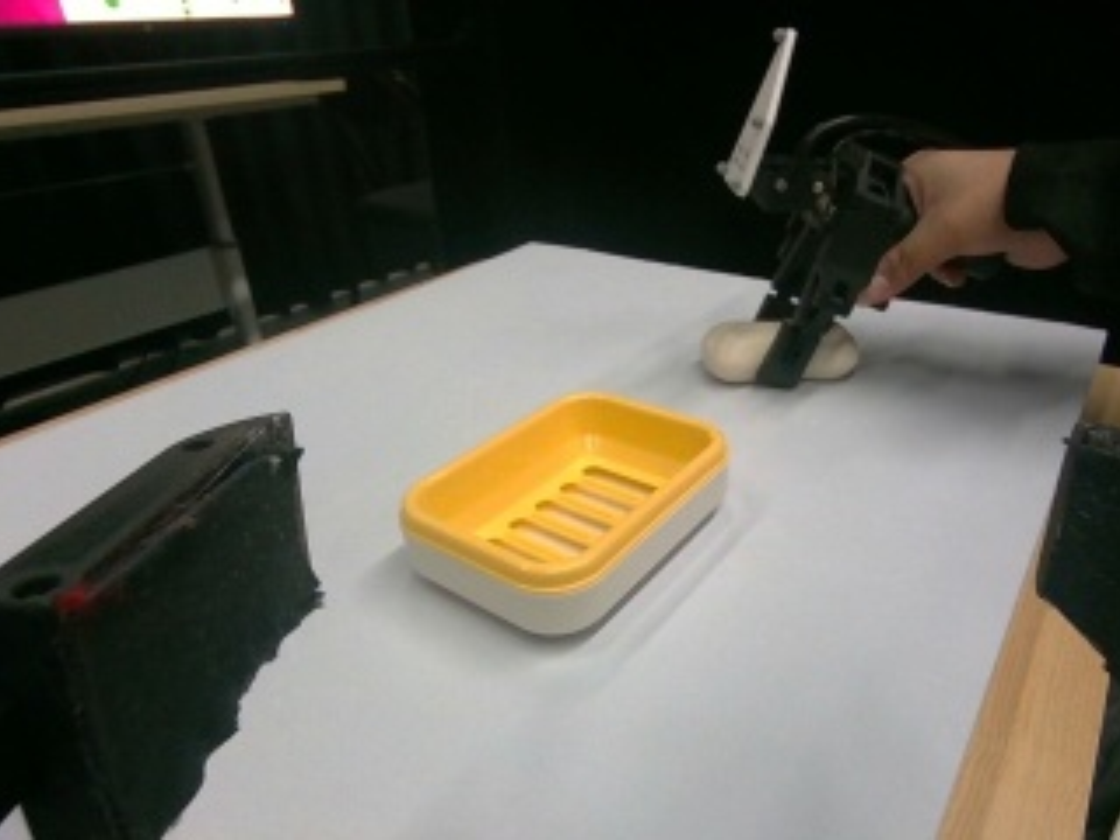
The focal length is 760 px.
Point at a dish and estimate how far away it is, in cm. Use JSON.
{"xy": [568, 502], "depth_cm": 33.9}
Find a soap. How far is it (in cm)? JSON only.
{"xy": [726, 351], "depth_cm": 45.4}
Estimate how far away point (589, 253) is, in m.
0.749
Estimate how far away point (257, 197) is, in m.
2.344
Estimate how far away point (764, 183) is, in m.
0.405
